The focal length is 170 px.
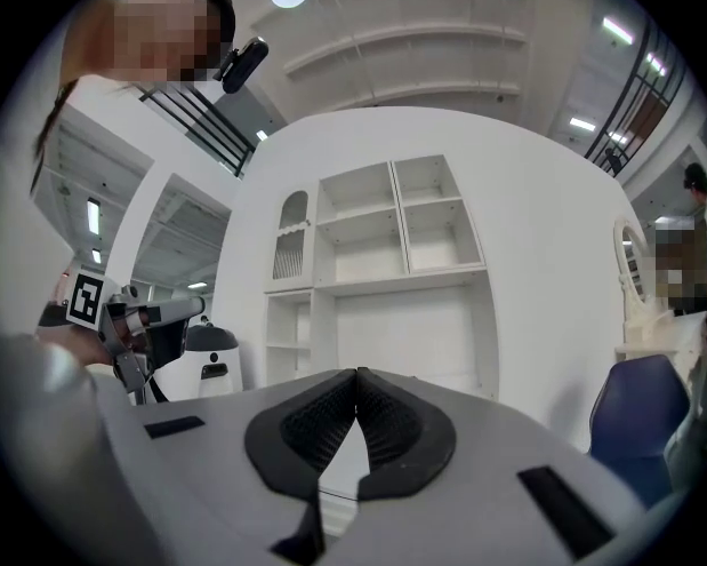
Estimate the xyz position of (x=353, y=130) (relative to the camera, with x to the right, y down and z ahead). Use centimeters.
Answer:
(-0.2, -138.3, 126.9)

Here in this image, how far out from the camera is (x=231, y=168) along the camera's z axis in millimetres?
1793

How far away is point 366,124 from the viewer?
1.25 meters

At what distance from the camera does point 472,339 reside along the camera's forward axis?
0.68 metres

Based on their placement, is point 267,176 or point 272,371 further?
point 267,176

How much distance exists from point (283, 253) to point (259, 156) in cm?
199.9

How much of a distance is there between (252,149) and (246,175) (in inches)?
30.54

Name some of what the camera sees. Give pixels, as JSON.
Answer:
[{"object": "blue chair", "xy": [634, 424]}]

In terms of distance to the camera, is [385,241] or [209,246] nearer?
[385,241]

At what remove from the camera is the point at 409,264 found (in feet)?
2.03

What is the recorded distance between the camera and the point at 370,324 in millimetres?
853

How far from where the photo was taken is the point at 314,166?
1.27m

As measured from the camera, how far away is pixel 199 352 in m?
0.64

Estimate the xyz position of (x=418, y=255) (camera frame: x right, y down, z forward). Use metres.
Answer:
(0.335, -0.142, 0.851)

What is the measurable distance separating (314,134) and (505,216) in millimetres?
1878

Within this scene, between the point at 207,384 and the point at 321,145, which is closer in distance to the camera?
the point at 207,384

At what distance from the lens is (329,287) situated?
72.8cm

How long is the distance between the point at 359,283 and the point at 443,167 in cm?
73.8
